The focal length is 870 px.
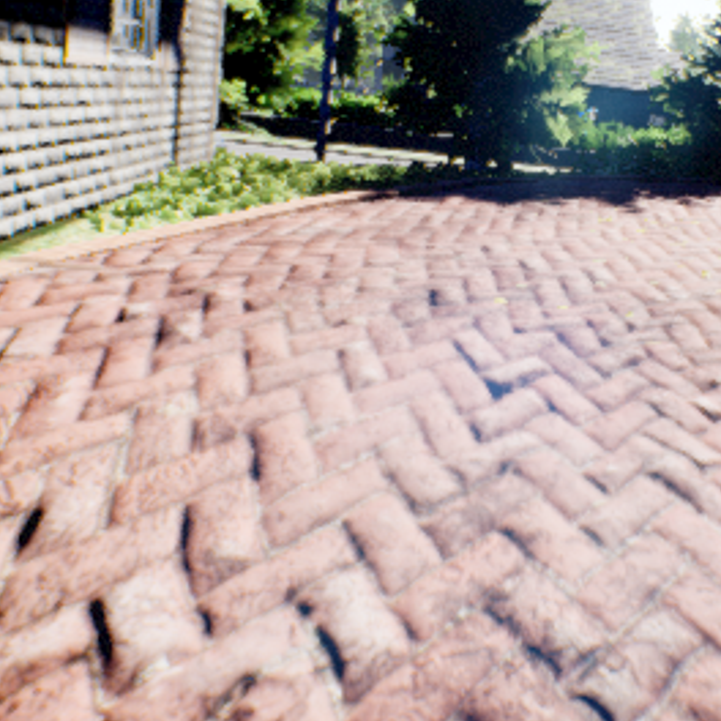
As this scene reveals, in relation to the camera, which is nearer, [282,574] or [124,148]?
[282,574]

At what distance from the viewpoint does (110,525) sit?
95.0 inches

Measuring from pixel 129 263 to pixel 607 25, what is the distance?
35816mm

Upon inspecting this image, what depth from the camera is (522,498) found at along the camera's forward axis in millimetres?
2561

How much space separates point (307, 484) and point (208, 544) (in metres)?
0.37

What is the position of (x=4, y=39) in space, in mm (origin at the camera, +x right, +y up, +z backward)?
(-1776, 1672, -4765)

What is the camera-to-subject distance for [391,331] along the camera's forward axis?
4017mm

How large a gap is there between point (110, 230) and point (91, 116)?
756 millimetres

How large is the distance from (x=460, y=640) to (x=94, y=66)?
506 cm

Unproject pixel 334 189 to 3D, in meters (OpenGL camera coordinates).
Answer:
(-0.20, 1.53, -7.84)

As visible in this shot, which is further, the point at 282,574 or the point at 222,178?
the point at 222,178

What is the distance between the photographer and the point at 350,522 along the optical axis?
2.43 metres

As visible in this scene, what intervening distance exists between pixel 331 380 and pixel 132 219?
3.34 meters

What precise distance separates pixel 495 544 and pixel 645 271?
348cm

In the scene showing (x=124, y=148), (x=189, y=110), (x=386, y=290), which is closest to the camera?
(x=386, y=290)

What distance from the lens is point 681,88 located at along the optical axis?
1450 centimetres

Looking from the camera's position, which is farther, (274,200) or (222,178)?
(222,178)

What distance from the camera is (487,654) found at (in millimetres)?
1931

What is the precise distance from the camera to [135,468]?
2.71 meters

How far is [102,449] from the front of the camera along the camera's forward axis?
2.82m

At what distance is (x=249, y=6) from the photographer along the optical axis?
13513 millimetres

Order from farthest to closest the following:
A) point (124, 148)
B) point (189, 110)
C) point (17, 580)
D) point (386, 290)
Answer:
point (189, 110)
point (124, 148)
point (386, 290)
point (17, 580)

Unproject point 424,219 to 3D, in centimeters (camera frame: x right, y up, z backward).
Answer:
(49, 107, -657)
